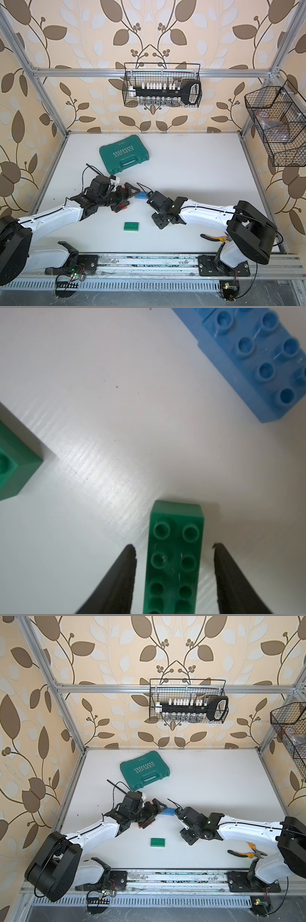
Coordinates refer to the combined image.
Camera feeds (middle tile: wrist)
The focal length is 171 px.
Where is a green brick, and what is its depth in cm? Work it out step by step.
Pixel: (173, 562)
Edges: (147, 556), (199, 561)
Size in pixels = √((199 − 147)² + (561 − 556)²) = 52 px
True size ≈ 2.9 cm
Distance = focal length × true size ÷ size in pixels = 171 × 2.9 ÷ 52 = 9.5 cm
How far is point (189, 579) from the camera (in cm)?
9.6
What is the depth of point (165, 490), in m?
0.12
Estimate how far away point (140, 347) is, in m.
0.11
